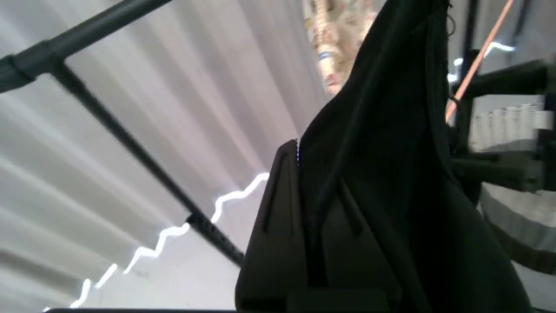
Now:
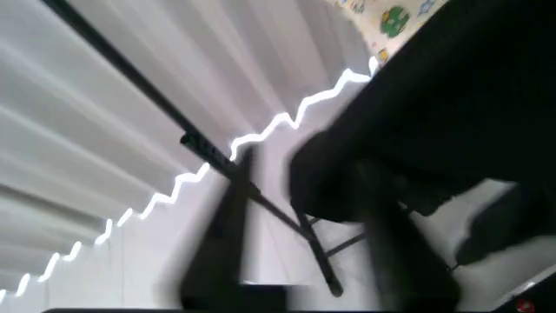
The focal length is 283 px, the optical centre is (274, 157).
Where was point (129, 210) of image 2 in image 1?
[112, 267]
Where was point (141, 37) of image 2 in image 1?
[144, 108]
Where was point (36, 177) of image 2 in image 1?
[22, 231]
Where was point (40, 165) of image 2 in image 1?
[30, 219]
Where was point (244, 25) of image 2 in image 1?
[235, 100]
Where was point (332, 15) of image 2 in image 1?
[309, 93]
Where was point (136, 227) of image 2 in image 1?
[116, 282]
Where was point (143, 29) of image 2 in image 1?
[148, 102]
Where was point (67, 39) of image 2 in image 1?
[80, 109]
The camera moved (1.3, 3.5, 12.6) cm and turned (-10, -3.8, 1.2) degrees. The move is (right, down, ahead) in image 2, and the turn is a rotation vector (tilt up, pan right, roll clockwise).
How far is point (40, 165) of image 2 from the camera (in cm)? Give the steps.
Same point in image 1: (30, 219)
Lens distortion: small
With the camera's turn undone = (30, 219) rotated by (10, 3.8, -1.2) degrees = (67, 171)
Shift in x = 67 - 40 = 27 px
Pixels from centre = 67 - 274 = -207 px
Depth = (focal length × move right - pixels from centre × move ahead) / shift = (283 × 1.3 - (-207) × 12.6) / 27 = (367.9 - (-2608.2)) / 27 = 2976.1 / 27 = 110.2 cm
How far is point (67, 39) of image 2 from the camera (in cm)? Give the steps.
Same point in image 1: (80, 109)
Lens distortion: small
With the camera's turn undone = (80, 109) rotated by (10, 3.8, -1.2) degrees = (97, 63)
Shift in x = 97 - 67 = 30 px
Pixels from centre = 97 - 274 = -177 px
Depth = (focal length × move right - pixels from centre × move ahead) / shift = (283 × 1.3 - (-177) × 12.6) / 30 = (367.9 - (-2230.2)) / 30 = 2598.1 / 30 = 86.6 cm
